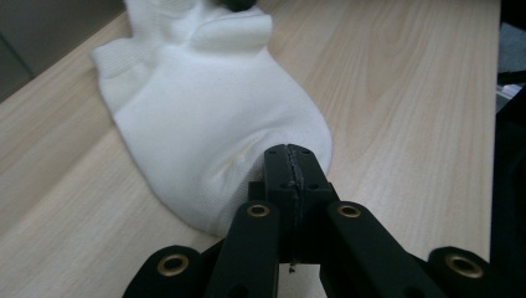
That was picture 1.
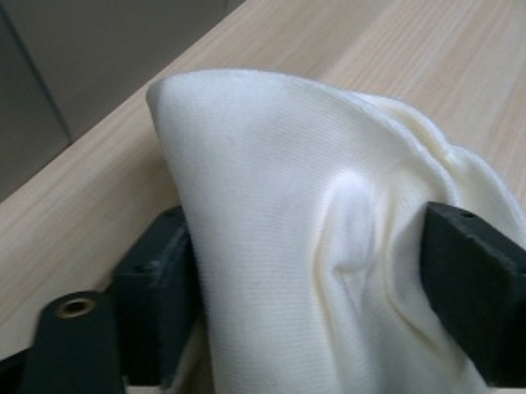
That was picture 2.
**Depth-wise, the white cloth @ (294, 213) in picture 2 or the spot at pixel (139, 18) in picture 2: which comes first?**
The white cloth @ (294, 213) in picture 2

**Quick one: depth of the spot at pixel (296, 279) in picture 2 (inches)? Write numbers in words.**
Three inches

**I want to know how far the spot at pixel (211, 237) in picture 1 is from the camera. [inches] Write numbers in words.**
Four inches

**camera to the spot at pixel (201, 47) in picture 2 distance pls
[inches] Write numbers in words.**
Six inches

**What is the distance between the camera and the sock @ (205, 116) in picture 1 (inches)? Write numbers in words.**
Five inches

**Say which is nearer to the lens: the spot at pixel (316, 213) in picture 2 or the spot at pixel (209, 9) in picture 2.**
The spot at pixel (316, 213) in picture 2

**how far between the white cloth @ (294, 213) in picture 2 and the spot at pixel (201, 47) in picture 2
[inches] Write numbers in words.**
Three inches

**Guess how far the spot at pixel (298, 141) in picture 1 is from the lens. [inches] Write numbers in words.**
Four inches

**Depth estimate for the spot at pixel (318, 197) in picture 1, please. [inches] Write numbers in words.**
Three inches

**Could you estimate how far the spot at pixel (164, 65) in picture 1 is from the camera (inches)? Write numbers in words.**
Five inches

